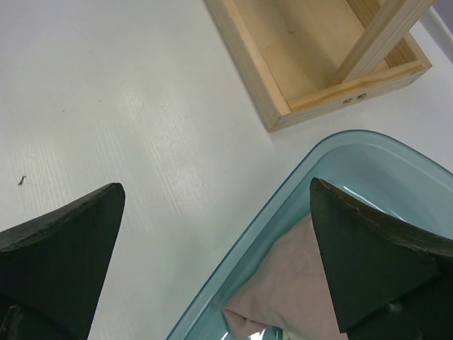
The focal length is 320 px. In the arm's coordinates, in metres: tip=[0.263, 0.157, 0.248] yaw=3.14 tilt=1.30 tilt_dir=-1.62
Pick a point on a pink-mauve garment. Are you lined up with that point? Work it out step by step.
Pink-mauve garment: at (286, 295)
Where the gripper would land, going straight down: (190, 248)
Error right in the image ≈ 0.091 m
Error up in the image ≈ -0.049 m
Image right, in the arm's axes = (cos(yaw), sin(yaw)) = (cos(3.14), sin(3.14)) = (-1.000, 0.002)
Image up, in the arm's axes = (-sin(yaw), cos(yaw)) = (-0.002, -1.000)
Move = error right · image right + error up · image up = 0.091 · (-1.000, 0.002) + (-0.049) · (-0.002, -1.000) = (-0.091, 0.049) m
Goal = tip + move = (0.263, 0.157) + (-0.091, 0.049) = (0.172, 0.206) m
Distance to move = √((-0.091)² + 0.049²) = 0.103 m
Lined up (within 0.02 m)? 0.103 ≥ 0.02, so no
